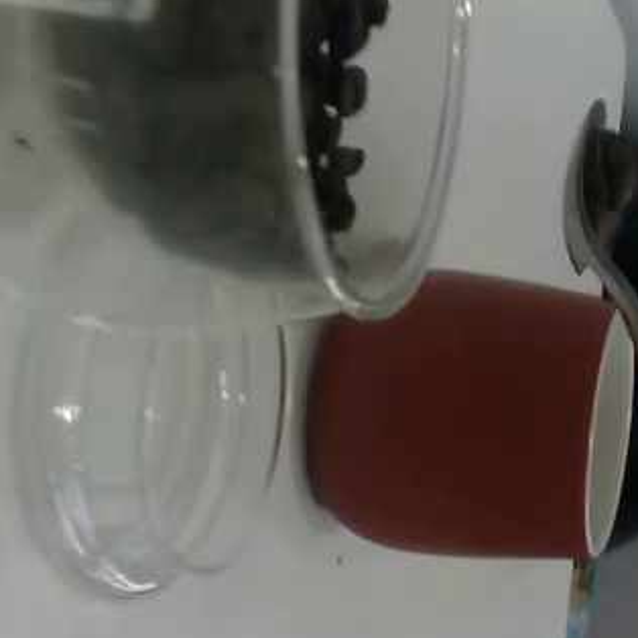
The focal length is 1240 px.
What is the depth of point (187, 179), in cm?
17.3
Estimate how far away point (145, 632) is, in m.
0.317
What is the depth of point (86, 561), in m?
0.286
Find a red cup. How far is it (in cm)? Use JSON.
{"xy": [472, 415], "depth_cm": 35.0}
